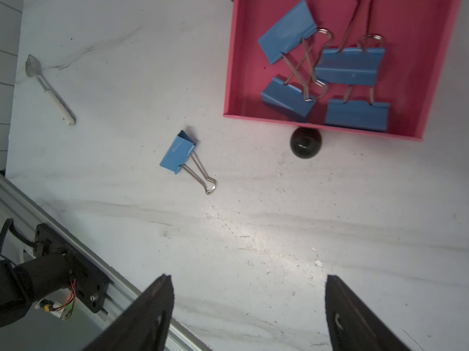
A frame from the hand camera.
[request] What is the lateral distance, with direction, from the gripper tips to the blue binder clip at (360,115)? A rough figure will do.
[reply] About 4 inches to the right.
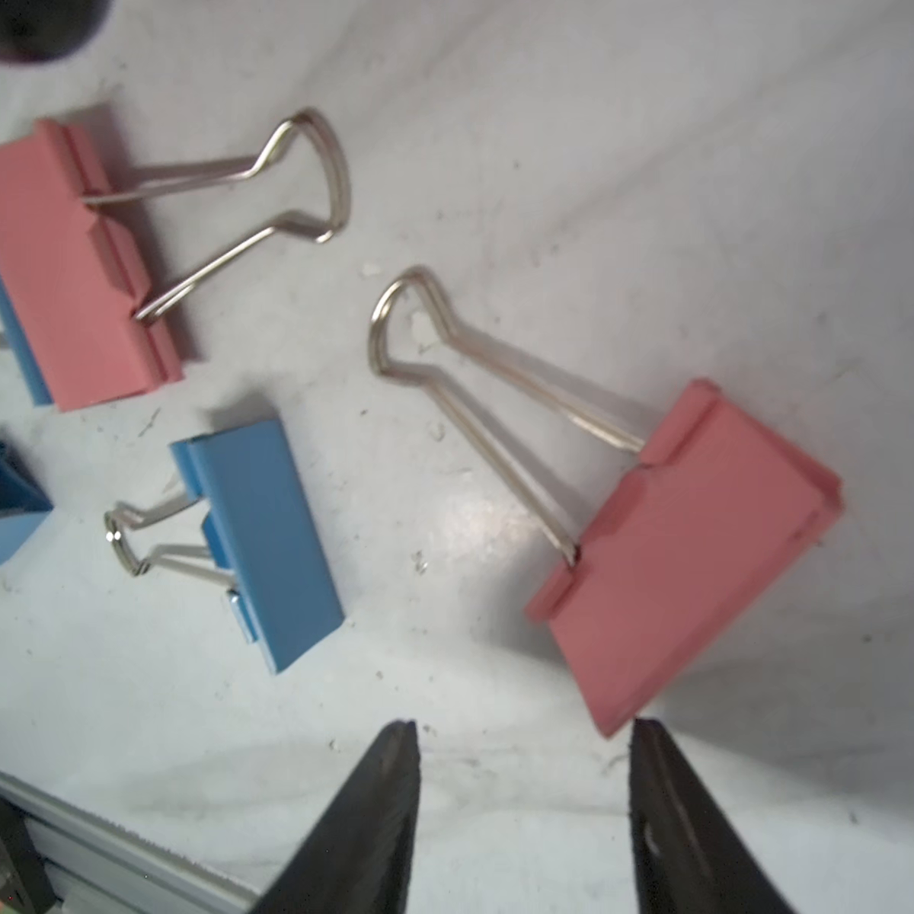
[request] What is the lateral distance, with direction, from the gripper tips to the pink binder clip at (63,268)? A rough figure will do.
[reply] About 4 inches to the left.
